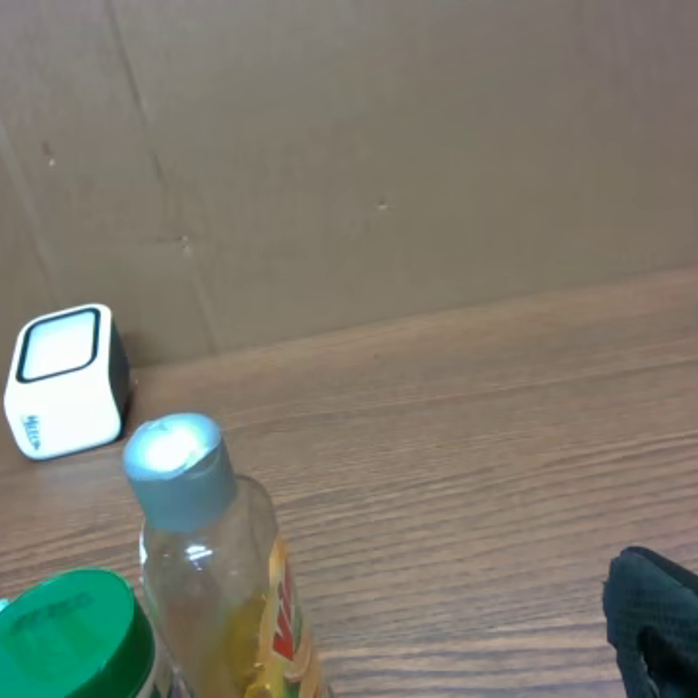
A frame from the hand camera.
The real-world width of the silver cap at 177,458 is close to 3cm.
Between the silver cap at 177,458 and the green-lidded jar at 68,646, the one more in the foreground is the silver cap.
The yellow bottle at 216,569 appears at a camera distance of 19cm.
